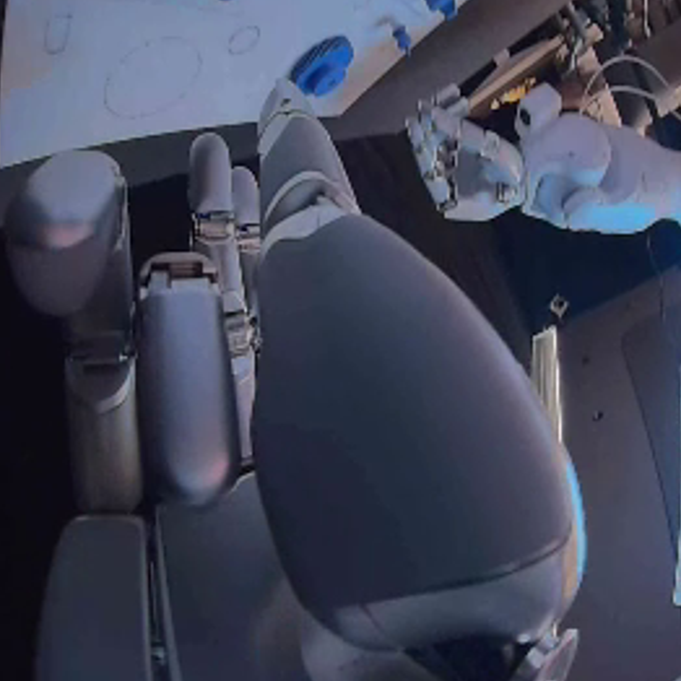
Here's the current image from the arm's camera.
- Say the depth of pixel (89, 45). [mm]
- around 112mm
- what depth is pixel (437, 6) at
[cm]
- around 22.1cm
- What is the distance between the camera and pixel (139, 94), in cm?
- around 16.7cm
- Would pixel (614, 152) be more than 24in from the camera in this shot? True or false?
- false
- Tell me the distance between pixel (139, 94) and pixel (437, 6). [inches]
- around 9.3in
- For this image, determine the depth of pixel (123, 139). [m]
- around 0.197m
